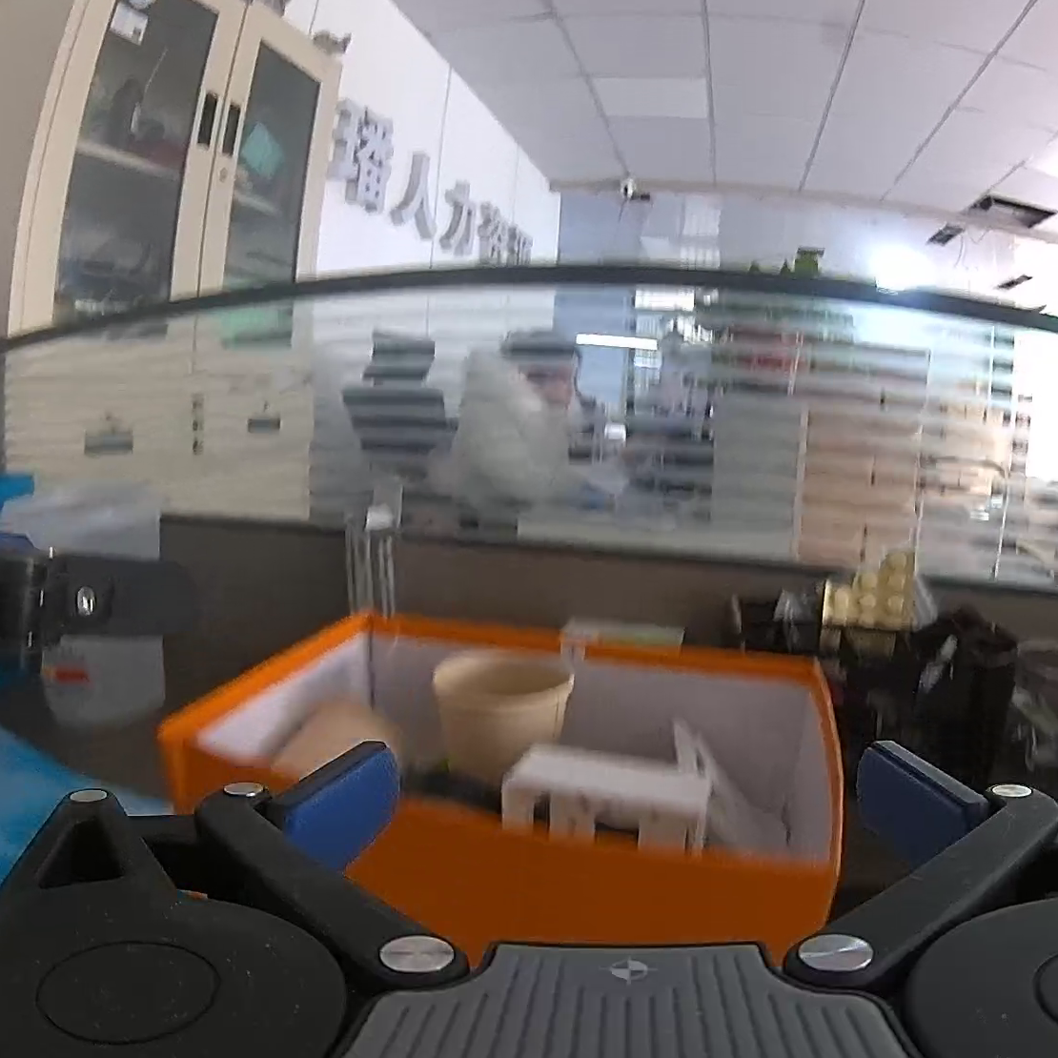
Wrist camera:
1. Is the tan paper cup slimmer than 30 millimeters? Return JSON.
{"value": false}
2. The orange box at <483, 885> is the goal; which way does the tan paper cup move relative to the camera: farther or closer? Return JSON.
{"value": "closer"}
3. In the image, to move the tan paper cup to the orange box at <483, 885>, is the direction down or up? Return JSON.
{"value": "down"}
